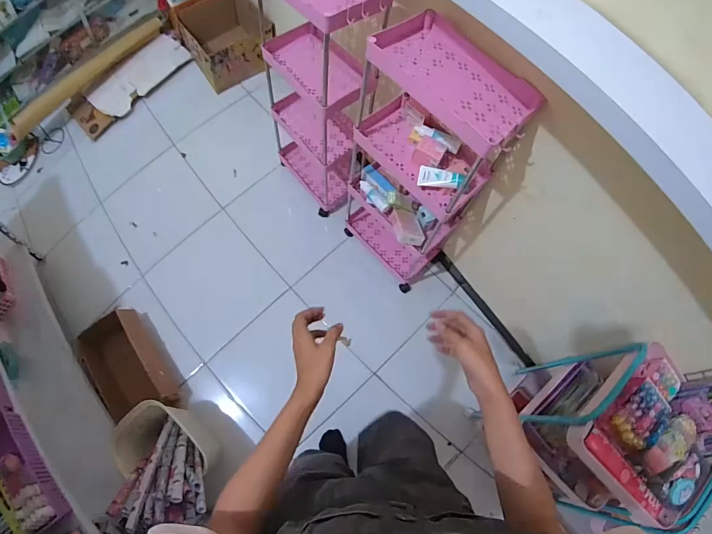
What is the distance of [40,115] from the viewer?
4.611 feet

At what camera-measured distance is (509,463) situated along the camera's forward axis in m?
0.40

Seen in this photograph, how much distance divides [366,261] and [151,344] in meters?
0.78

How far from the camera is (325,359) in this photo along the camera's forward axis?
0.48 m

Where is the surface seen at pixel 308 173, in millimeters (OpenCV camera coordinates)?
(-176, -337, 1463)

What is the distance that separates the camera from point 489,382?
1.450ft

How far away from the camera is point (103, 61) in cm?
152.8

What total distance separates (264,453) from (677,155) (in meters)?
0.57

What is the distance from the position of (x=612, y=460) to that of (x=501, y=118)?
2.278 ft

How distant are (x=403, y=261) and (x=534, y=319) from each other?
47.4 centimetres

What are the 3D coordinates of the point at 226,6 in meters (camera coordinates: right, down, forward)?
(-0.663, -1.200, 1.576)

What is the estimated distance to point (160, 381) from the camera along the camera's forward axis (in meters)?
1.10

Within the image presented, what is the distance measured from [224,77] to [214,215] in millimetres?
620

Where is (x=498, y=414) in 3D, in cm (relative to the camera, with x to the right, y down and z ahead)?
(15.6, 17.3, 42.6)

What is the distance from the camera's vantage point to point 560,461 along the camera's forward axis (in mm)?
886

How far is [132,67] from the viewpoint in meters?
1.58

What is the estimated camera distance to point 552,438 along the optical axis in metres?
0.88
